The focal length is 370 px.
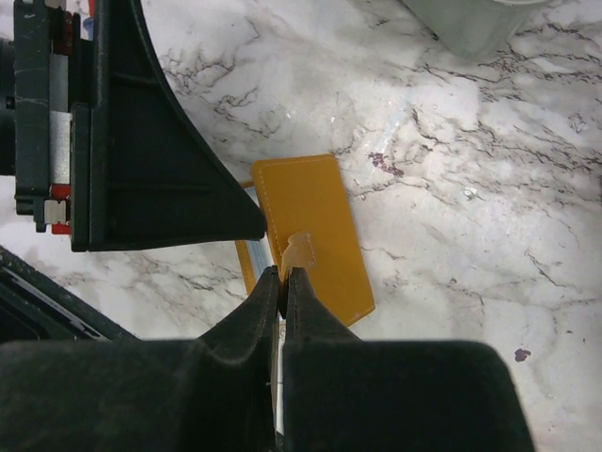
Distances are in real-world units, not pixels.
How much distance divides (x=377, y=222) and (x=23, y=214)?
18.7 centimetres

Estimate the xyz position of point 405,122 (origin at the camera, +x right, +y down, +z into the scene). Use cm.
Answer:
(6.5, -6.7, 23.4)

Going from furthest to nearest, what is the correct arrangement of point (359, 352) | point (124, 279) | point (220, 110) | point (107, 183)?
point (124, 279), point (220, 110), point (107, 183), point (359, 352)

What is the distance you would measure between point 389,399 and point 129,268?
0.305m

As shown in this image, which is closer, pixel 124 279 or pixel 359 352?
pixel 359 352

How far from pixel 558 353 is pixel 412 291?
93 millimetres

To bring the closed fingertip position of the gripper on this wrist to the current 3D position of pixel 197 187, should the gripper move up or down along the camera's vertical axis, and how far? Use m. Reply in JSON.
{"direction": "up", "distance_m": 0.037}

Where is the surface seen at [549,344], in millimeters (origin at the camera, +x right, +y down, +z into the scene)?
(150, 70, 222)

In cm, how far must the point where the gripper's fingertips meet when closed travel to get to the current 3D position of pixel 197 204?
5.2

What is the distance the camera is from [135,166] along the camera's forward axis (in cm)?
14.3

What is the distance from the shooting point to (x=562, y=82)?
0.210 meters

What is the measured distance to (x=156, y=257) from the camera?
289mm

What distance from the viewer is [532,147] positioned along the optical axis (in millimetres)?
217

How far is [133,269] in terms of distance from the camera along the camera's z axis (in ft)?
0.968

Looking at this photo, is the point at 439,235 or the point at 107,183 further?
the point at 439,235

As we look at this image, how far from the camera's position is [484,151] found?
0.733ft

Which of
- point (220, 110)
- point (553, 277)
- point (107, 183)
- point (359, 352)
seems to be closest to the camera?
point (359, 352)

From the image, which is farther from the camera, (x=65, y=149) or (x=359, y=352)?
(x=65, y=149)

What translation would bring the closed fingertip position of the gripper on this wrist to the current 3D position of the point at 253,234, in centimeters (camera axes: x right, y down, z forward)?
(-1.9, -1.6, 3.4)

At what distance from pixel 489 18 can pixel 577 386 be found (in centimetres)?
21.4

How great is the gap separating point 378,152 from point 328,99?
49 millimetres

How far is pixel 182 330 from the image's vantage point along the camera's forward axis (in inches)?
11.34

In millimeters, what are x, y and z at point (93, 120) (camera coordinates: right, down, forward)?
(-70, -36, 122)

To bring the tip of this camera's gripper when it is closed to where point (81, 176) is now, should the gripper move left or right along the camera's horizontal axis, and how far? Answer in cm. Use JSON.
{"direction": "left", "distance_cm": 6.9}

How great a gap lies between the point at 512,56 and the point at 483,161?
0.063m

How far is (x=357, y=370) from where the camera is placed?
3.2cm

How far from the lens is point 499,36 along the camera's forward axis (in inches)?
7.12
